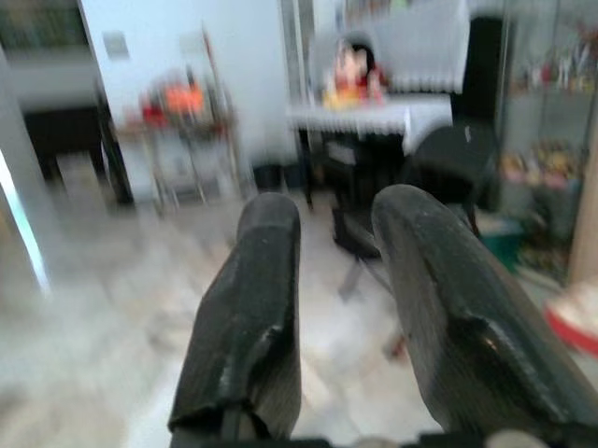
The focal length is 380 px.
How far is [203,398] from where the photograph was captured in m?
0.104

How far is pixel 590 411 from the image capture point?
0.239ft

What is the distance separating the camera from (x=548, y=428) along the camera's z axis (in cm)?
8.1

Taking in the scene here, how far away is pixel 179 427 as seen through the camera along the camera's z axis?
4.02 inches

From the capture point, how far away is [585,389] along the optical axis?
8.0 centimetres
